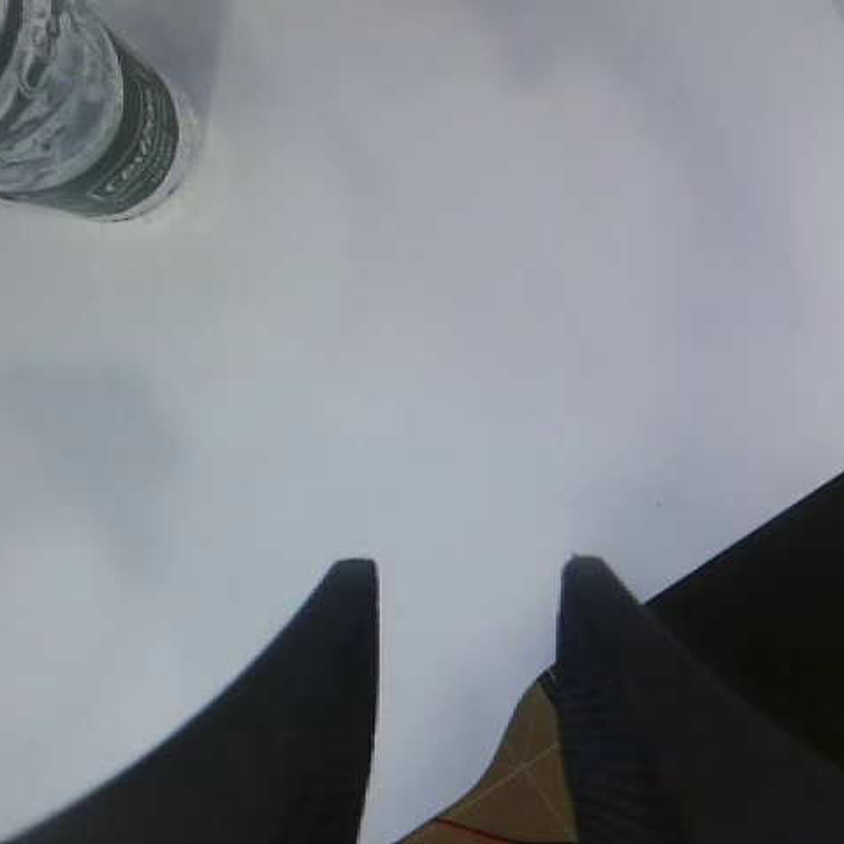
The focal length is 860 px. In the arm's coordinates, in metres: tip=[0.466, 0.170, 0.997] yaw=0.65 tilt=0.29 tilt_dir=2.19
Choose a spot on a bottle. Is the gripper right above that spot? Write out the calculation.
Bottle: pixel (16, 95)
Spot straight below the gripper: (455, 424)
Gap right in the image ≈ -0.109 m
Gap up in the image ≈ 0.095 m
Image right, in the arm's axes = (cos(yaw), sin(yaw)) = (cos(0.65), sin(0.65)) = (0.796, 0.605)
Image up, in the arm's axes = (-sin(yaw), cos(yaw)) = (-0.605, 0.796)
Move = gap right × image right + gap up × image up = -0.109 × (0.796, 0.605) + 0.095 × (-0.605, 0.796) = (-0.144, 0.010) m
Target = tip + move = (0.466, 0.170) + (-0.144, 0.010) = (0.322, 0.180) m
Length of the move = √((-0.144)² + 0.010²) = 0.144 m
Lined up (within 0.02 m)? 0.144 ≥ 0.02, so no
